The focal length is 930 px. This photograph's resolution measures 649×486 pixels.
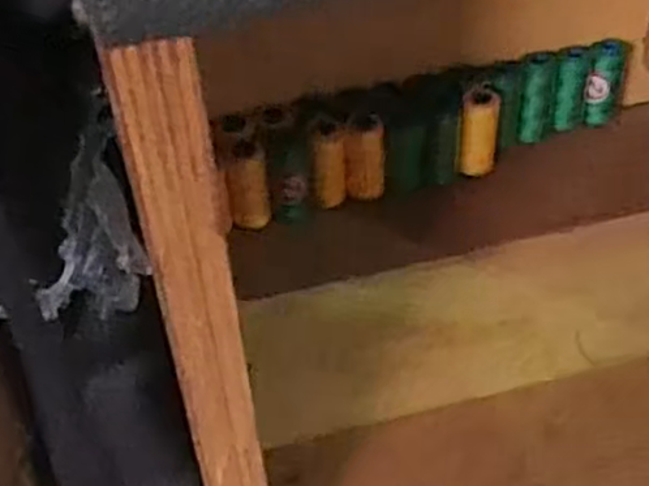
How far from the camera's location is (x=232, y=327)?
0.29m

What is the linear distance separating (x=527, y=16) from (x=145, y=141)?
44.0 cm

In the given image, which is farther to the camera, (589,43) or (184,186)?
(589,43)

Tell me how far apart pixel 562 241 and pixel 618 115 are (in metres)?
0.14

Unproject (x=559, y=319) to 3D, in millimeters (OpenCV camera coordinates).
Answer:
(129, 42, 510)

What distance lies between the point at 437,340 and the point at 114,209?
11.07 inches

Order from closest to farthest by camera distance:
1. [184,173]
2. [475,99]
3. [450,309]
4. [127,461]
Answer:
[184,173] < [127,461] < [450,309] < [475,99]

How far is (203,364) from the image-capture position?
299mm

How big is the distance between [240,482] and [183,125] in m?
0.16

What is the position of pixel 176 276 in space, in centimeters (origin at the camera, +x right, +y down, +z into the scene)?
(-4.3, 1.0, 27.3)

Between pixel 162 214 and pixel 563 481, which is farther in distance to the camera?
pixel 563 481

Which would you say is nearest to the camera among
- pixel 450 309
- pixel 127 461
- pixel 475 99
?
pixel 127 461

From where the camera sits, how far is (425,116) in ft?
1.93

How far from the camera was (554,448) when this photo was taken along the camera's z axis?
0.45 metres

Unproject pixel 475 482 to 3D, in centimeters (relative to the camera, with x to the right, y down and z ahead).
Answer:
(7.1, 11.3, 43.7)

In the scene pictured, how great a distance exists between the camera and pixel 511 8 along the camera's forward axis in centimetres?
61.7

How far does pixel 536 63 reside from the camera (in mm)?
600

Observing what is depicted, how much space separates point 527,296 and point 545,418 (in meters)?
0.09

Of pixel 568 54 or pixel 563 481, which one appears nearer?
pixel 563 481

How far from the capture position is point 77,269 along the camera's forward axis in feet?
0.96

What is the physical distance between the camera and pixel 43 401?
1.117 feet

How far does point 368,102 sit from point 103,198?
333 mm

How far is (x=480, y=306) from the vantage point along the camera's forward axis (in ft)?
1.71
